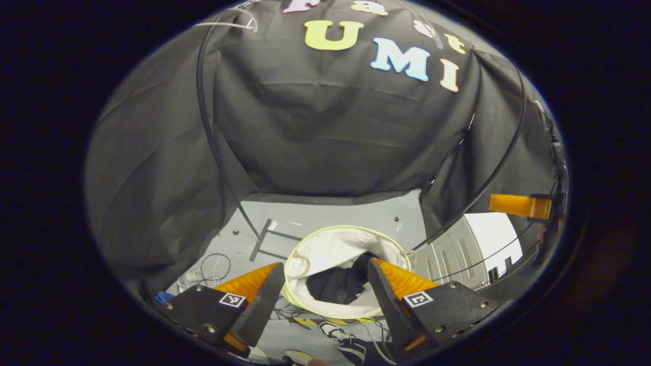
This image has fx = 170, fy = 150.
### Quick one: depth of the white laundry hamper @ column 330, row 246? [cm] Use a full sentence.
The estimated depth of the white laundry hamper @ column 330, row 246 from the camera is 63 centimeters.

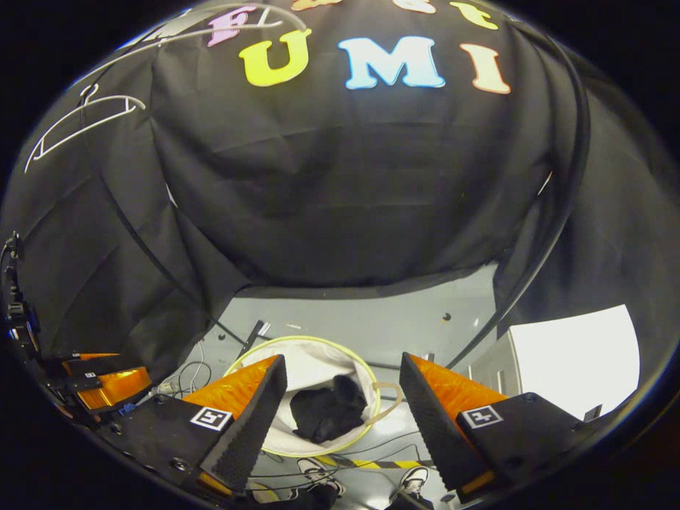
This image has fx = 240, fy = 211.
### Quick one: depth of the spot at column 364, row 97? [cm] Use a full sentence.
The estimated depth of the spot at column 364, row 97 from the camera is 62 centimeters.

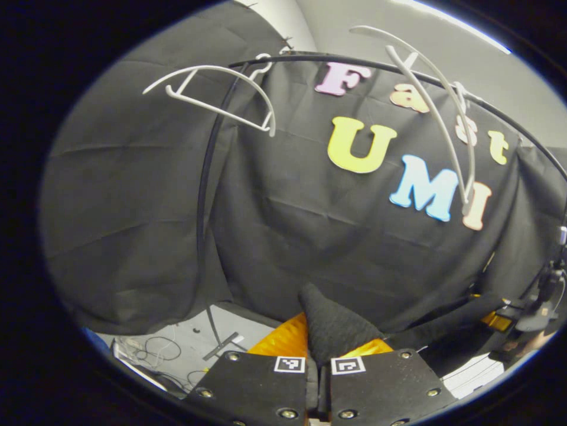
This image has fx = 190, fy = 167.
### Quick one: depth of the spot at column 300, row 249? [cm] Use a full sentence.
The estimated depth of the spot at column 300, row 249 from the camera is 95 centimeters.

